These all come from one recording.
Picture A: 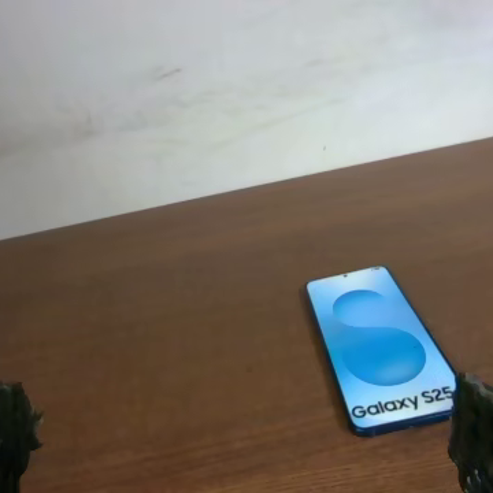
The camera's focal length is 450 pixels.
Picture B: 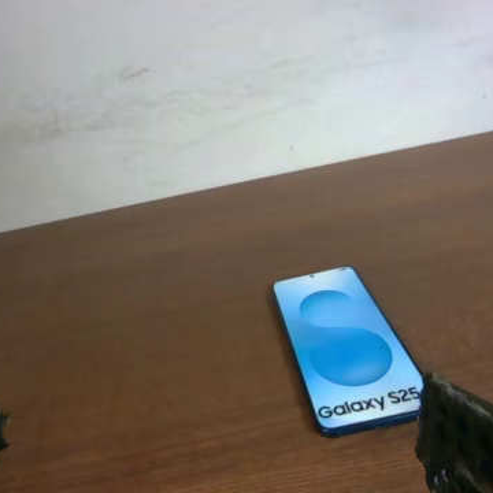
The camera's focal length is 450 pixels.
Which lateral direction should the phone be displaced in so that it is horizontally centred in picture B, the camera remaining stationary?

left

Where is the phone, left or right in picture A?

right

